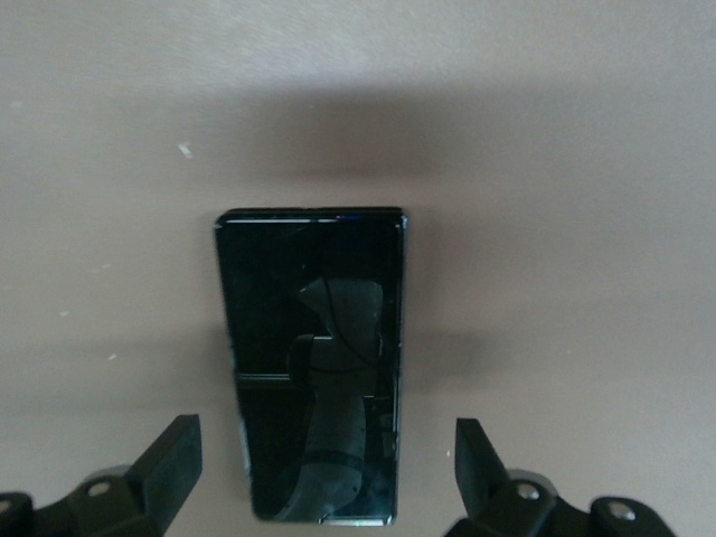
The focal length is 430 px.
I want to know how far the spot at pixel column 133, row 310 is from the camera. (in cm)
approximately 18.1 cm
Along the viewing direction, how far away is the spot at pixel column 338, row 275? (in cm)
approximately 15.9 cm
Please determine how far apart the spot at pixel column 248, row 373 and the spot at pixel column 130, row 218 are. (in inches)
approximately 3.0 in
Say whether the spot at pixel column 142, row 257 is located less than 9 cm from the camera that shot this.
no
